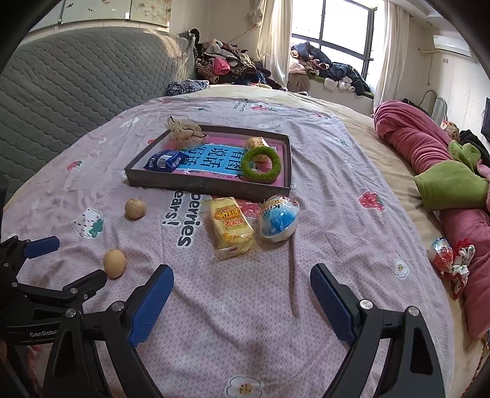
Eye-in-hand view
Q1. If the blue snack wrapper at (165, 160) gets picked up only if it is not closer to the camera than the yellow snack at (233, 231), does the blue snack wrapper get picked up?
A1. Yes

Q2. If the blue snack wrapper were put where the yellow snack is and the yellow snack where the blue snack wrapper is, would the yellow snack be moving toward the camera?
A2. No

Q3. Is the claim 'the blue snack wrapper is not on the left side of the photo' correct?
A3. No

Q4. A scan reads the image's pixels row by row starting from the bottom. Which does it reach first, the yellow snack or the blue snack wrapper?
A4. The yellow snack

